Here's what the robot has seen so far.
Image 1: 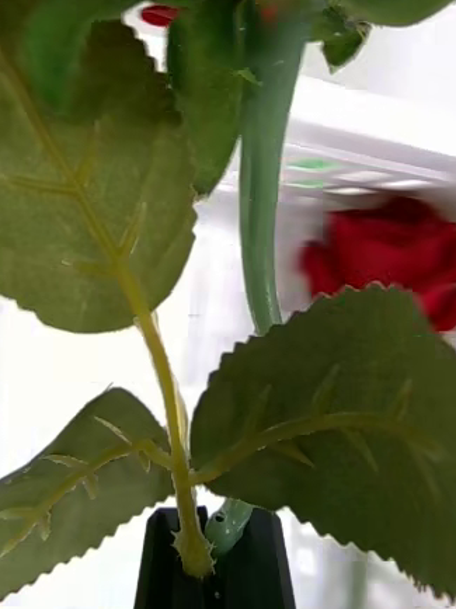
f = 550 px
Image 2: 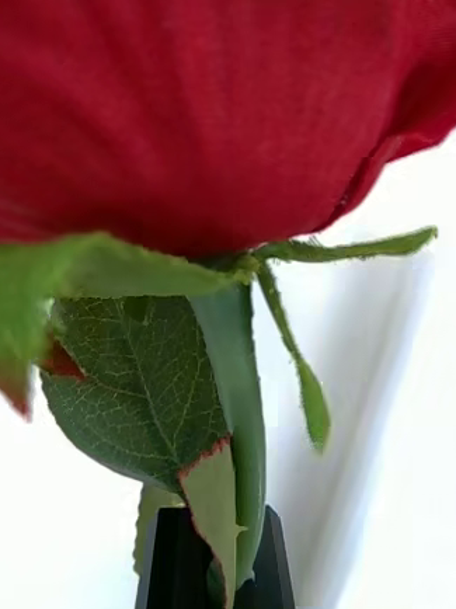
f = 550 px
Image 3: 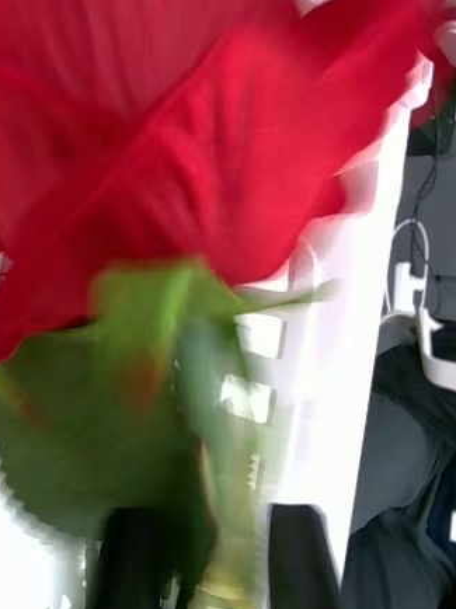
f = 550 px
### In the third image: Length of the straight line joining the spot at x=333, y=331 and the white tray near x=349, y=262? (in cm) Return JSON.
{"result_cm": 2.5}

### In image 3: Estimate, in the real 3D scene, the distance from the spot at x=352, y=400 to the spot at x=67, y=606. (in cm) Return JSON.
{"result_cm": 15.4}

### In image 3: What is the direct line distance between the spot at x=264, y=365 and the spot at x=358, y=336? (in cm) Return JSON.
{"result_cm": 3.9}

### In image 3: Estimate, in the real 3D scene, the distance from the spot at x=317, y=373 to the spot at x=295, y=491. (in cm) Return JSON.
{"result_cm": 4.2}

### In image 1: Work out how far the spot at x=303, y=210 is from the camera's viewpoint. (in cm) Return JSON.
{"result_cm": 30.3}

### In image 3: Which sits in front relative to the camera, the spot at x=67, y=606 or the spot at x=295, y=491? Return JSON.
{"result": "spot at x=295, y=491"}

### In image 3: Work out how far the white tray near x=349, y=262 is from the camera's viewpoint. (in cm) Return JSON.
{"result_cm": 19.6}

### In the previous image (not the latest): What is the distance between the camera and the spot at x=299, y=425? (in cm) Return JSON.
{"result_cm": 27.5}

